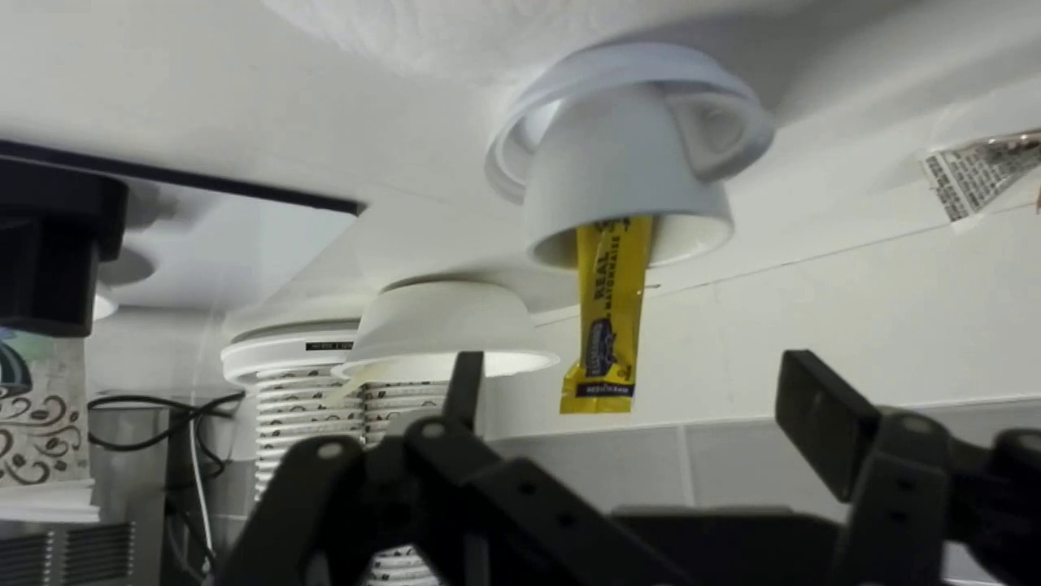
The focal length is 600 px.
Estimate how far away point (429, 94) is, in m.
0.181
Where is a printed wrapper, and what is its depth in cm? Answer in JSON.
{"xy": [977, 174], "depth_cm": 24.3}
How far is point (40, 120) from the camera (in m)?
0.178
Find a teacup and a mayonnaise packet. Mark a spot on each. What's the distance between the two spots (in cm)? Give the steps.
Teacup: at (625, 163), depth ≈ 15.4 cm
Mayonnaise packet: at (608, 314), depth ≈ 18.3 cm
Offset across the image ≈ 4.0 cm
Depth offset = 18.3 − 15.4 = 2.9 cm
Distance = √(offset across the image² + depth offset²) = √(4.0² + 2.9²) = 4.9 cm
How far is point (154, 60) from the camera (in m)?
0.156
